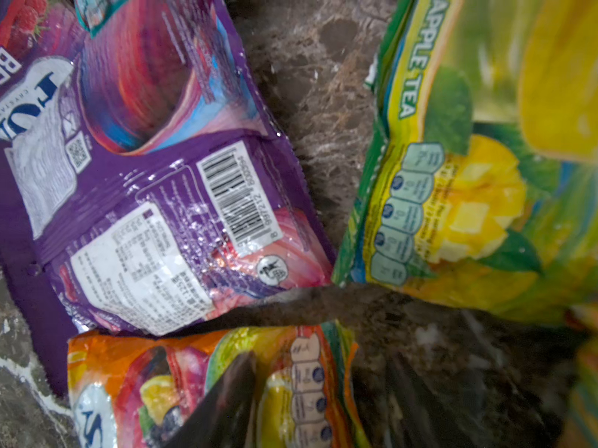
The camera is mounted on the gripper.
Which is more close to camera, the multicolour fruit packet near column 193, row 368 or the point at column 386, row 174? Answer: point at column 386, row 174
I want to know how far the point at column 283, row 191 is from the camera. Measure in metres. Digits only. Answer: 0.094
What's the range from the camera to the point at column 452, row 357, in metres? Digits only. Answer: 0.088
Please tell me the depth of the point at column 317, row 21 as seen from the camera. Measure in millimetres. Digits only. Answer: 107
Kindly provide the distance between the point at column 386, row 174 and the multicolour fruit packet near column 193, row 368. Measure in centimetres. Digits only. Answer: 10.5
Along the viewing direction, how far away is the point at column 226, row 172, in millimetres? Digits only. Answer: 92
